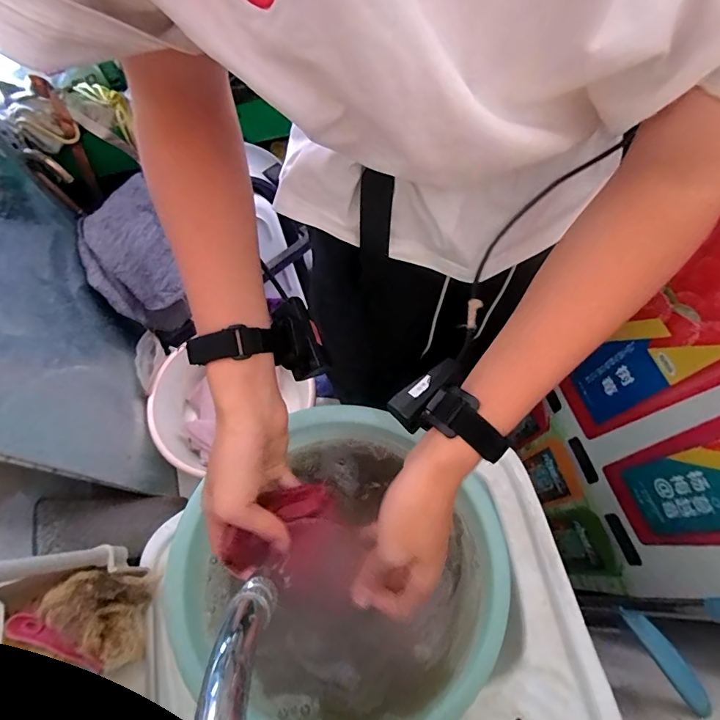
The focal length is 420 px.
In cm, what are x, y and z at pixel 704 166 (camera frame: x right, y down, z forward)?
(20.5, -11.6, 25.0)

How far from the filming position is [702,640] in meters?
0.635

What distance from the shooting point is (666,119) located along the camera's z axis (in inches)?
9.70

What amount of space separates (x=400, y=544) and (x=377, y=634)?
0.207m

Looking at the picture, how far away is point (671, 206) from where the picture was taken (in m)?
0.265

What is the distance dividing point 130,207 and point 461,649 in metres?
0.830

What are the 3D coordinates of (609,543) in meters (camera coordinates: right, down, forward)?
(0.413, 0.304, 0.695)

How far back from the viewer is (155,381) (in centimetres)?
88.0

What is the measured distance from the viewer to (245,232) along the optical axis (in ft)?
1.120

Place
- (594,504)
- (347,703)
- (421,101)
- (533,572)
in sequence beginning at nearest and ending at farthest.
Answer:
(421,101) < (347,703) < (533,572) < (594,504)

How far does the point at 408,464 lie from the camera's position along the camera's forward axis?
32.1cm

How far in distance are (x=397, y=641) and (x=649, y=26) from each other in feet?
1.681

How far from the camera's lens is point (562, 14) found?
0.196 m

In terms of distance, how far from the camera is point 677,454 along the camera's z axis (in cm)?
51.5

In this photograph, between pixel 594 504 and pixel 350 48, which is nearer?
pixel 350 48

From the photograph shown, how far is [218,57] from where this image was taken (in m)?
0.203

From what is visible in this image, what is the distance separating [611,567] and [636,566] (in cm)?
6.9

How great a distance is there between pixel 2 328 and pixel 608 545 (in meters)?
1.268

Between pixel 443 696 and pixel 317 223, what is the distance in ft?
1.536

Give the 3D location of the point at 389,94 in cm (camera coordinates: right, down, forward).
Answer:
(1.5, -13.6, 21.5)

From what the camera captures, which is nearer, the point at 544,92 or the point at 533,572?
the point at 544,92

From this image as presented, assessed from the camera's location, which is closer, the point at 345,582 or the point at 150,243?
the point at 345,582

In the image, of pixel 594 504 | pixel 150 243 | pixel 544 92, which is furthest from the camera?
pixel 150 243
